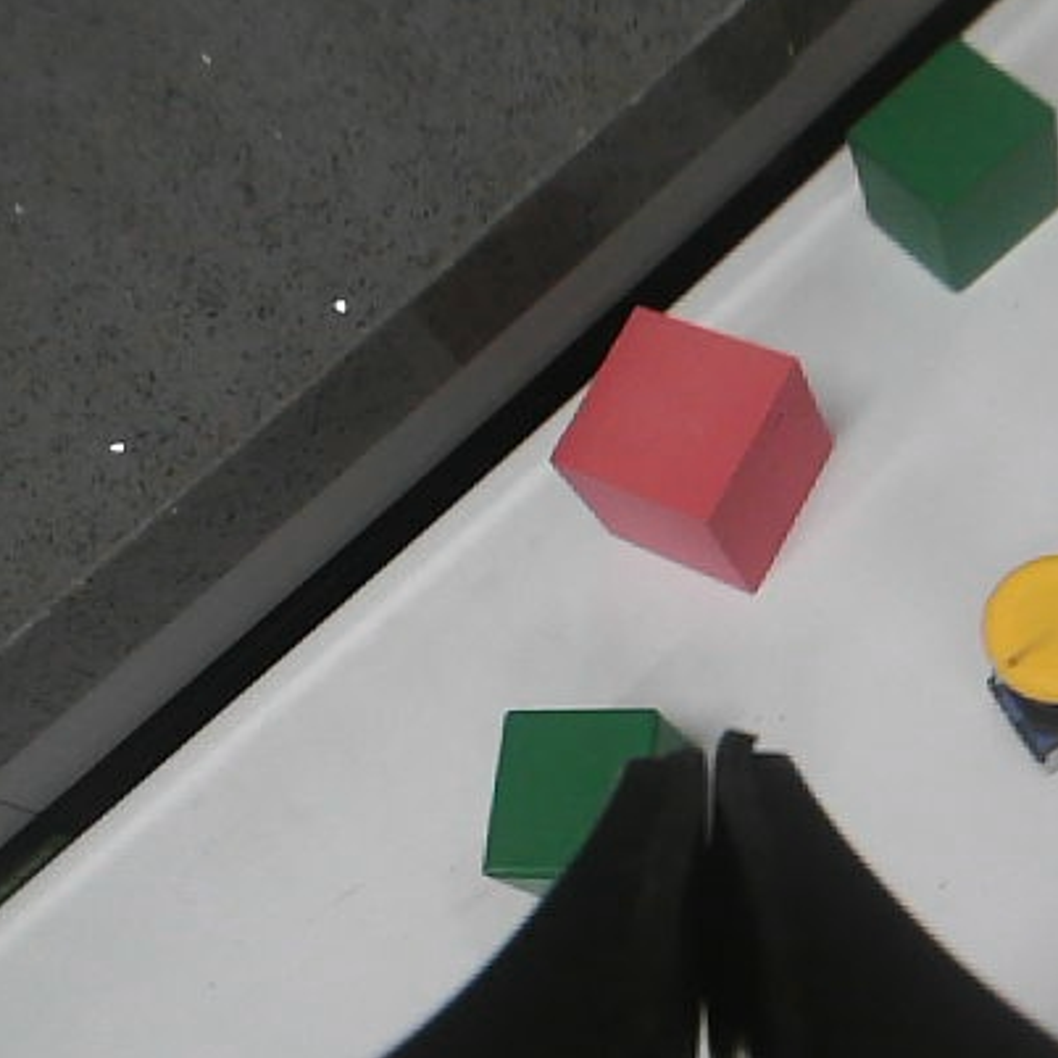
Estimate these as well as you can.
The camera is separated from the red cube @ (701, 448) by 0.390 m.
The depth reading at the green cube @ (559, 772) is 0.373 m.
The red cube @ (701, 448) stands 0.059 m high.
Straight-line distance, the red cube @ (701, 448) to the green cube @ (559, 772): 0.105 m.
